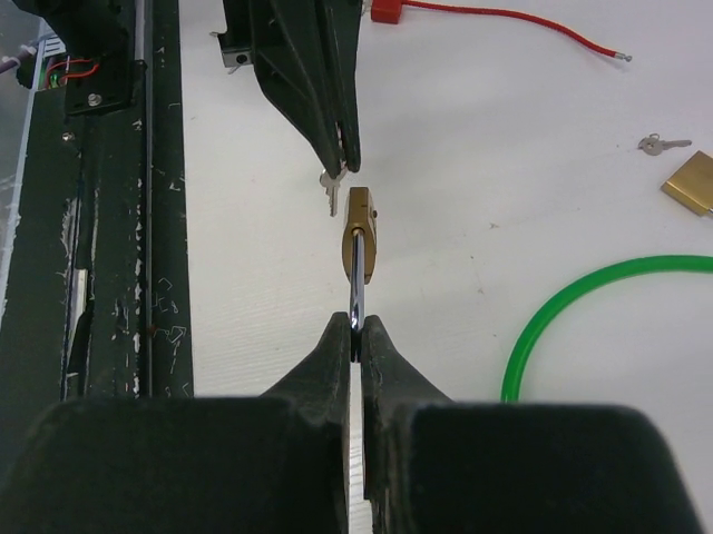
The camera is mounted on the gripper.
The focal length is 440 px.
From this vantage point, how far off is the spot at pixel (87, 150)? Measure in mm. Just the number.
444
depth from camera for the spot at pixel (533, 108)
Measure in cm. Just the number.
41.9
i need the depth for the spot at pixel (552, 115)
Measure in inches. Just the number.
16.3
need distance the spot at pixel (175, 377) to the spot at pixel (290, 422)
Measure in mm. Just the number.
362
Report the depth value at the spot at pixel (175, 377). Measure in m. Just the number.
0.360
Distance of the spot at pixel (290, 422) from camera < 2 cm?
No.
